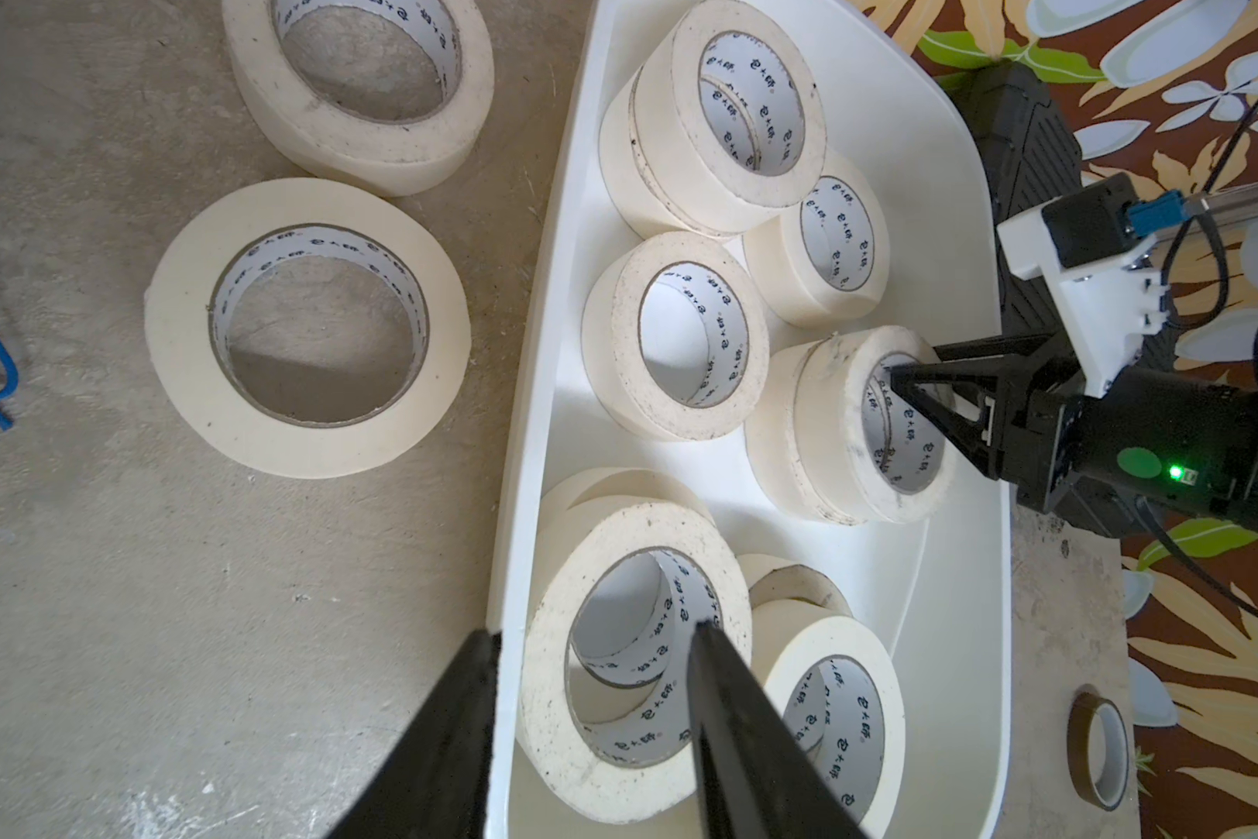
The depth of the larger-looking roll seen at x=682, y=101 is 27 cm.
The depth of the art tape seen at x=682, y=263 is 30 cm.
The real-world width of the larger-looking roll seen at x=682, y=101 is close to 14 cm.
